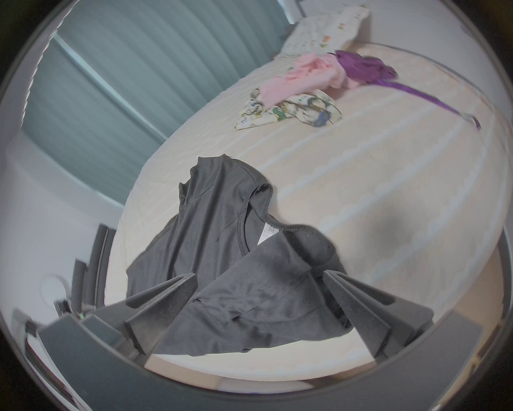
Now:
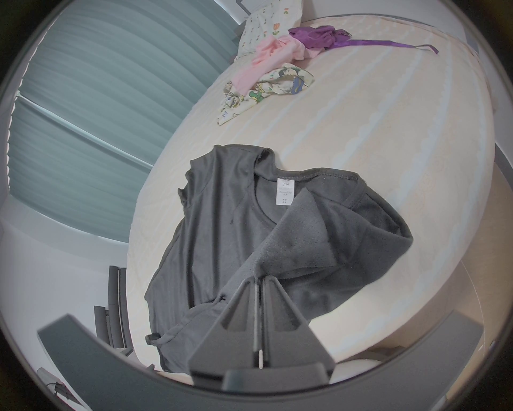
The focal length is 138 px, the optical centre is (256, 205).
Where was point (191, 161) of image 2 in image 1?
[200, 158]
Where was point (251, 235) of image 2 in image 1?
[229, 260]
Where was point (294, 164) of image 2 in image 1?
[287, 208]
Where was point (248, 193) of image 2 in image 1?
[239, 220]
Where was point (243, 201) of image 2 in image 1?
[232, 225]
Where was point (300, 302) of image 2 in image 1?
[250, 333]
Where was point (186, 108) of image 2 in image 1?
[213, 91]
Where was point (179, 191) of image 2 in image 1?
[180, 185]
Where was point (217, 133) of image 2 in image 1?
[231, 137]
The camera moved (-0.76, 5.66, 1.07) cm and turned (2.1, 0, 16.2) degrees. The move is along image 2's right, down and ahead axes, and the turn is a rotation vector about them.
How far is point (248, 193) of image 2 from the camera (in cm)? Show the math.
Same point in image 1: (239, 220)
Lens distortion: small
Corrected for the turn = (239, 220) rotated by (-2.1, 0, -16.2) degrees = (245, 229)
Disparity in y = 229 − 193 = 36 px
Pixels from centre = 229 − 205 = 24 px
Depth = (focal length × move down − pixels from centre × move ahead) ÷ disparity = (138 × 5.66 − 24 × 1.07) ÷ 36 = (781.08 − 25.68) ÷ 36 = 755.4 ÷ 36 = 21.0 cm
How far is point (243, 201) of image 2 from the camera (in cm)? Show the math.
Same point in image 1: (232, 225)
Lens distortion: small
Corrected for the turn = (232, 225) rotated by (-2.1, 0, -16.2) degrees = (239, 236)
Disparity in y = 236 − 201 = 35 px
Pixels from centre = 236 − 205 = 31 px
Depth = (focal length × move down − pixels from centre × move ahead) ÷ disparity = (138 × 5.66 − 31 × 1.07) ÷ 35 = (781.08 − 33.17) ÷ 35 = 747.91 ÷ 35 = 21.4 cm
